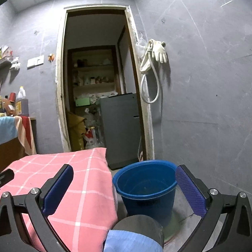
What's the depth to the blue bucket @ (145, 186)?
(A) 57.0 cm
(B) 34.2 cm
(A) 57.0 cm
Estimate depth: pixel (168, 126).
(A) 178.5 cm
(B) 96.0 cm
(B) 96.0 cm
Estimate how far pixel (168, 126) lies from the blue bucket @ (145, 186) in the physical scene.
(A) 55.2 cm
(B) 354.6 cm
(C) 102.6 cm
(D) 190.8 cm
(A) 55.2 cm
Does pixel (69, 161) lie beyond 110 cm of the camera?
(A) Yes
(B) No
(B) No
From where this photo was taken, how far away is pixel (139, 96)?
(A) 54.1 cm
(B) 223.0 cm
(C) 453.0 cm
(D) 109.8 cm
(D) 109.8 cm
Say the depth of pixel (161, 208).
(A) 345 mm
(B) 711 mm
(A) 345 mm
